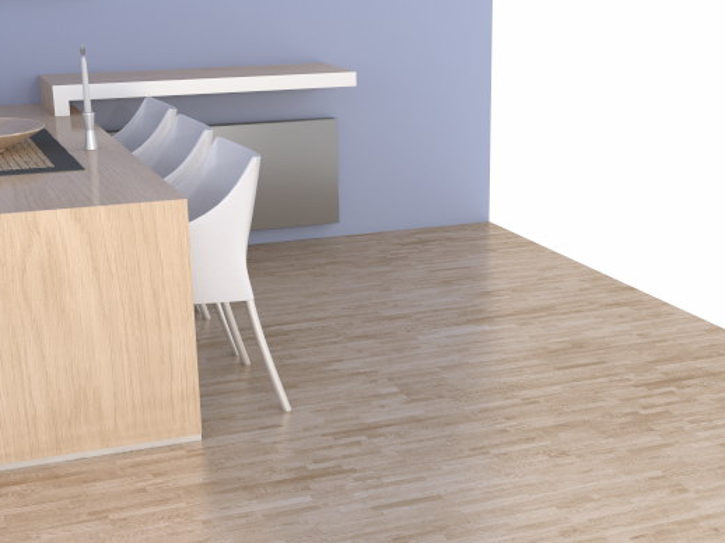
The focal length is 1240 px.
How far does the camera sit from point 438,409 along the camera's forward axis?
385 centimetres

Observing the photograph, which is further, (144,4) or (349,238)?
(349,238)

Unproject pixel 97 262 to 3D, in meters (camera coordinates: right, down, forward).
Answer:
(-0.72, -0.02, 3.42)

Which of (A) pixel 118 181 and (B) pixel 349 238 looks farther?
(B) pixel 349 238

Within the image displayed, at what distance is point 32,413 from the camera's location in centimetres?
345

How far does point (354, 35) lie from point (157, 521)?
3.37 m

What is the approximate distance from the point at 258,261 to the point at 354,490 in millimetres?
2549

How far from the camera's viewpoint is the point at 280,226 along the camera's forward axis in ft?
19.6

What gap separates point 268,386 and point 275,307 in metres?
0.93

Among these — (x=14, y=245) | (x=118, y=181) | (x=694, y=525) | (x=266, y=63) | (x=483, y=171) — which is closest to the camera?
(x=694, y=525)

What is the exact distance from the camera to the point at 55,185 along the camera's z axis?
3678mm

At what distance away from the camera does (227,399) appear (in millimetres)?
3972

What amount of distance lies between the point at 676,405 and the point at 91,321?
1.80 metres

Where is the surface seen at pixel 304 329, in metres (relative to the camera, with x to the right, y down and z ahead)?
(-0.22, 0.22, 4.68)

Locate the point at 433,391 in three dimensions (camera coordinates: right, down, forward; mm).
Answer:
(230, 389, 4010)

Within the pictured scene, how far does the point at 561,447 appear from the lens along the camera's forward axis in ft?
11.6

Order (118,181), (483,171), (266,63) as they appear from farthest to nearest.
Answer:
1. (483,171)
2. (266,63)
3. (118,181)

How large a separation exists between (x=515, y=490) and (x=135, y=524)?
0.99 meters

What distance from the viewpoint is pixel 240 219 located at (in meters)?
3.70

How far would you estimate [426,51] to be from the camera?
611cm

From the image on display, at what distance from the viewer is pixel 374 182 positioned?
618 cm

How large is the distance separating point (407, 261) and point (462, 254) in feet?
0.93

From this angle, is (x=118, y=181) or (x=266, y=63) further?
(x=266, y=63)
